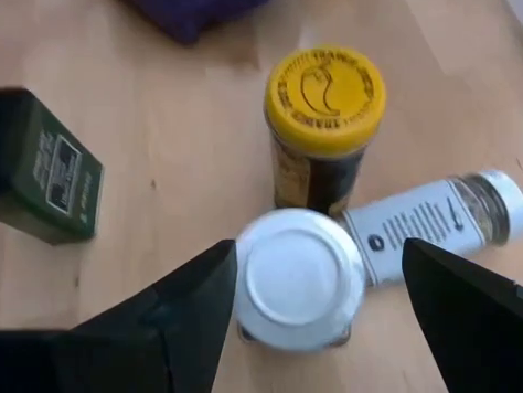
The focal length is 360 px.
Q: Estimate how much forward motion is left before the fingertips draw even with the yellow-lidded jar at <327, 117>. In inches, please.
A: Still 1.7 in.
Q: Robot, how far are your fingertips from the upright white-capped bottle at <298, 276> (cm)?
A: Distance is 1.3 cm.
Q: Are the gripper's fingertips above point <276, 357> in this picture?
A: Yes.
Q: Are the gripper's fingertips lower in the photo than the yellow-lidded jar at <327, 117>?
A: Yes.
